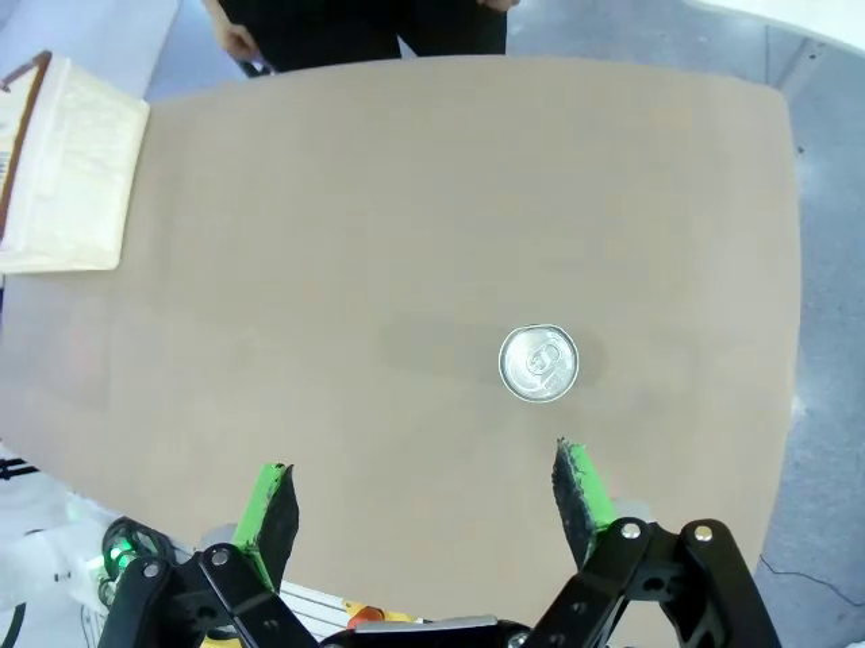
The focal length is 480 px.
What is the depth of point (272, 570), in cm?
10.5
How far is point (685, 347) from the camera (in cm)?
41.5
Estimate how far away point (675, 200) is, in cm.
42.6
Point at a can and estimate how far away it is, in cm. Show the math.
Location: (538, 357)
Endpoints: (499, 363), (577, 363)
Apparent size = 577 − 499 = 78 px
Physical size ≈ 5.2 cm
Depth = focal length × physical size ÷ apparent size = 480 × 5.2 ÷ 78 = 32.0 cm
